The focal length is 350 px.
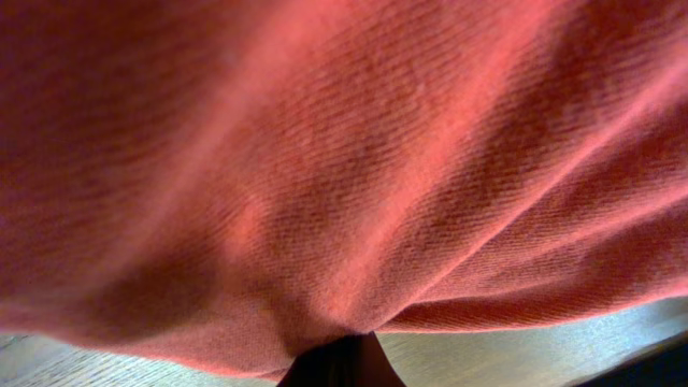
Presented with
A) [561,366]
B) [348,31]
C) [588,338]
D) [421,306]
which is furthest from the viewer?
[561,366]

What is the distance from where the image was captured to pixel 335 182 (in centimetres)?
7.0

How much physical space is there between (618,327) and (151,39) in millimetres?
267

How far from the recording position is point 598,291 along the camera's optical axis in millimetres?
107

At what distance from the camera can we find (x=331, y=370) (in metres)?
0.063

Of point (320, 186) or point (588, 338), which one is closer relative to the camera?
point (320, 186)

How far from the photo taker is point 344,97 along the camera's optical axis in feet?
0.204

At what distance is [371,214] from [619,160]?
0.063 m

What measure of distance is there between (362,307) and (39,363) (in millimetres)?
96

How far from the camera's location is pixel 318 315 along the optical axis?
85mm

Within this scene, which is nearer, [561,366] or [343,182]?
[343,182]

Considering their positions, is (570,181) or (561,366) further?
(561,366)

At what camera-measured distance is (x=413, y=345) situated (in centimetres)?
15.6

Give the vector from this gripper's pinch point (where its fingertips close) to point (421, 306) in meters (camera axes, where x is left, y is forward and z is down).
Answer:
(-0.025, 0.016, 0.002)

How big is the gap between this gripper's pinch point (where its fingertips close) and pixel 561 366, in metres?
0.216

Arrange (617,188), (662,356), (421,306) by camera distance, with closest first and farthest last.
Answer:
(617,188) < (421,306) < (662,356)

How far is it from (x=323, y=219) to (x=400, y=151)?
0.070 feet

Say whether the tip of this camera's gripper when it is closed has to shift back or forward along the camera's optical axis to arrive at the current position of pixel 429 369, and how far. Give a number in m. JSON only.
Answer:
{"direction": "forward", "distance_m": 0.083}

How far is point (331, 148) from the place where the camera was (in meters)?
0.067

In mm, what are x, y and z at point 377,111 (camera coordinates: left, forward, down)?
(-6, 64, -15)

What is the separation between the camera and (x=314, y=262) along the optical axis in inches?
3.12

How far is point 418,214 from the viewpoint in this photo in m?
0.081

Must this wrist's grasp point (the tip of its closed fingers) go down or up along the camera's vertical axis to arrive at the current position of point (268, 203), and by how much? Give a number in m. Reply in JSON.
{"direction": "up", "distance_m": 0.032}

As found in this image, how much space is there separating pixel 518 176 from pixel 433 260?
0.092 feet

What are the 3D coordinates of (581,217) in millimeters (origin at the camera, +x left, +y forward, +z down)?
(-62, 91, 6)

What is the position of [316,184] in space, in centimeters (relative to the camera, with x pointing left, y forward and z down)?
(0.6, 7.0, -0.2)
